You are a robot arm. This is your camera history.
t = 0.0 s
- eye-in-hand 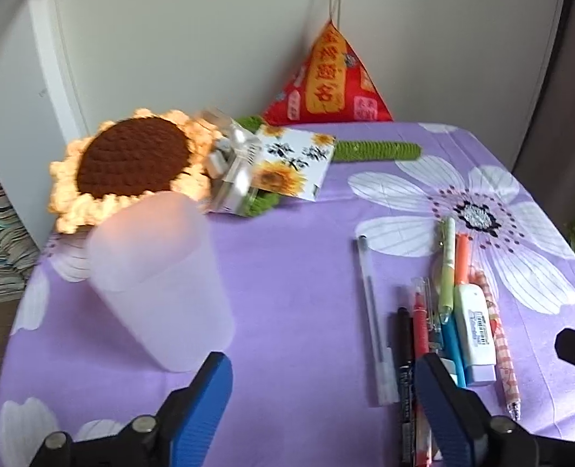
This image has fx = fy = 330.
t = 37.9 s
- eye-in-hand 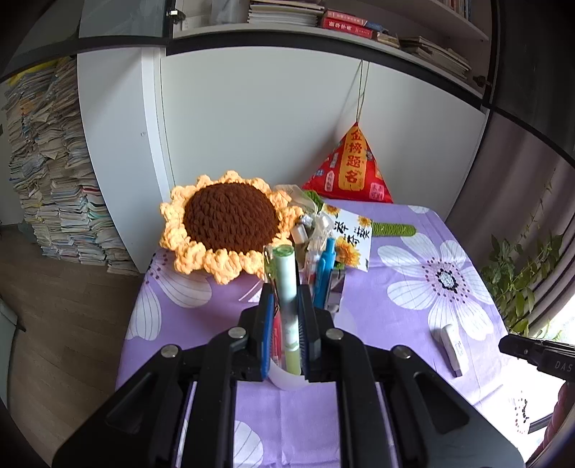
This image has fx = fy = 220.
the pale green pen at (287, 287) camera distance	0.11 m.
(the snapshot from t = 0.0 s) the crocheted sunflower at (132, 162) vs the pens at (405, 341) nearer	The pens.
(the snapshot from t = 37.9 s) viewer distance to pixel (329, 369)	0.07 m.
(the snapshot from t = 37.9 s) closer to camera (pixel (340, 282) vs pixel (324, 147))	Pixel (340, 282).
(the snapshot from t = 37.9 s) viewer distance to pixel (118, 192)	0.51 m.
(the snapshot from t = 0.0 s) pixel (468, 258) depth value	0.26 m.
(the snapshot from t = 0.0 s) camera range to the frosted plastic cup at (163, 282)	0.15 m.
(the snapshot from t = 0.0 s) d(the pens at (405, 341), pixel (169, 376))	0.17 m.
